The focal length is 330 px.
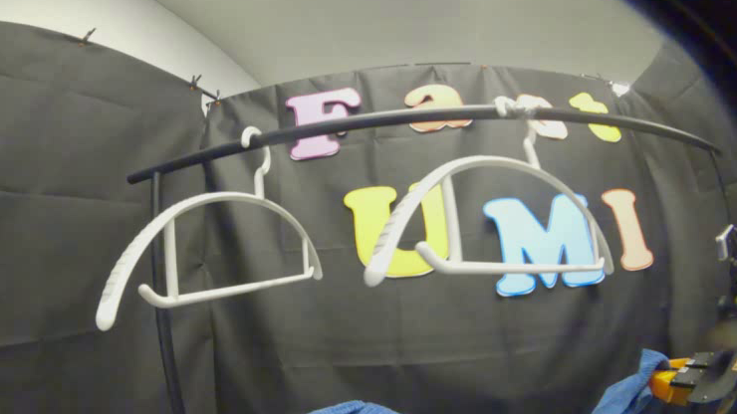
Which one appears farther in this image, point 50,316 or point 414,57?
point 414,57

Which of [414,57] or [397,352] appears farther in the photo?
[414,57]

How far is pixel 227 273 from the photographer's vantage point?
897 mm

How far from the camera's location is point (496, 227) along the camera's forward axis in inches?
35.61

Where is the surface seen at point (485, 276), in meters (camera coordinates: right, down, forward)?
(0.337, 0.199, 0.836)

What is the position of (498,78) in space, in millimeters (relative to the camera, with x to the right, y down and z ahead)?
(573, -626, 1153)

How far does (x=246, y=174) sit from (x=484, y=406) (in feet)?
3.688

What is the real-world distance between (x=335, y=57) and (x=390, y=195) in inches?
86.54

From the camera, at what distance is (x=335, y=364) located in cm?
76.9

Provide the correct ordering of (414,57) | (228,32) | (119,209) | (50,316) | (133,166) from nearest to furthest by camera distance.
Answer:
(50,316), (119,209), (133,166), (228,32), (414,57)

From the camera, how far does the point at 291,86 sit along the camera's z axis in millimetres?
1217

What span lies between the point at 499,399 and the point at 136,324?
3.347 feet

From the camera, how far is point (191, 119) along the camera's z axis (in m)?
1.107

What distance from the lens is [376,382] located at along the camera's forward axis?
735 mm

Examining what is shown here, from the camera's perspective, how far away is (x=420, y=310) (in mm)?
817

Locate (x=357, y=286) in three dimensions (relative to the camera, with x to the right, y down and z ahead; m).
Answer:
(-0.028, 0.251, 0.870)

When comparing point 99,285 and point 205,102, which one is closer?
point 99,285

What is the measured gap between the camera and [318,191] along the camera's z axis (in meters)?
1.036

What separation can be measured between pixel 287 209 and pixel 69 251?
67.6 cm

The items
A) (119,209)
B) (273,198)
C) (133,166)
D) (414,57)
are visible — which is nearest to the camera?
(119,209)

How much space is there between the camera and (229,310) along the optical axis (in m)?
0.866

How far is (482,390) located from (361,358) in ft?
1.200

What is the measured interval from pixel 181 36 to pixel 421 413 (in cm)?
243.9
